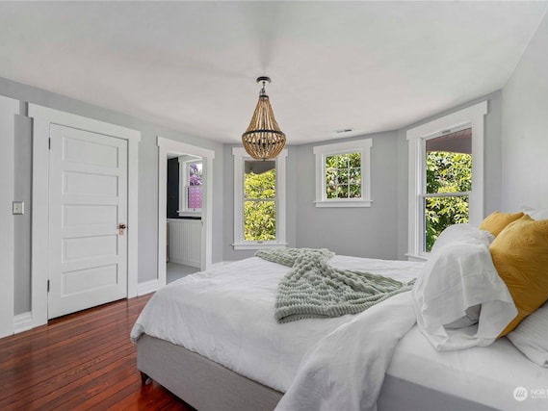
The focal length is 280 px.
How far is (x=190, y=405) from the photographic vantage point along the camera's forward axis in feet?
5.29

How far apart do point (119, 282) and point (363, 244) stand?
3.34 metres

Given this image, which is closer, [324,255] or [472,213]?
[324,255]

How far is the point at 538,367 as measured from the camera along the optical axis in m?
0.79

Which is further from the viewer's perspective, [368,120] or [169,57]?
[368,120]

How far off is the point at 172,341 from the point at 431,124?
11.5 feet

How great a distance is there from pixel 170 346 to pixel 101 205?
7.25 feet

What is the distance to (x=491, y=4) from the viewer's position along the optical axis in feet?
5.06

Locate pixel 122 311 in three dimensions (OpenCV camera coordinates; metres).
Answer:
(-1.62, 1.13, 3.04)

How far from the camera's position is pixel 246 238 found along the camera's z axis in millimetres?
4836

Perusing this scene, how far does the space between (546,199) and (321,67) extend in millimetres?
1753

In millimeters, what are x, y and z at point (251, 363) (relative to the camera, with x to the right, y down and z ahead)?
(-99, 708, 1268)

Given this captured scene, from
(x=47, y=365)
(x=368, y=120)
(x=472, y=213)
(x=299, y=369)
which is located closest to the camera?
(x=299, y=369)

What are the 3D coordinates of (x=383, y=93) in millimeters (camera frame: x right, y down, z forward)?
(1070, -1089, 2749)

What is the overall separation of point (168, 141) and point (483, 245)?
3.76 metres

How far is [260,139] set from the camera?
2198 millimetres

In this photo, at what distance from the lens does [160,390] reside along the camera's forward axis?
69.6 inches

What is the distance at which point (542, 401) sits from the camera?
71 cm

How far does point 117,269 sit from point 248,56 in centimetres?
280

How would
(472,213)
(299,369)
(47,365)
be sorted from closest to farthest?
(299,369)
(47,365)
(472,213)

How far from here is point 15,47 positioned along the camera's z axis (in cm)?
200

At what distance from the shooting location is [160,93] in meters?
2.75

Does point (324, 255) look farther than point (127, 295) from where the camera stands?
No
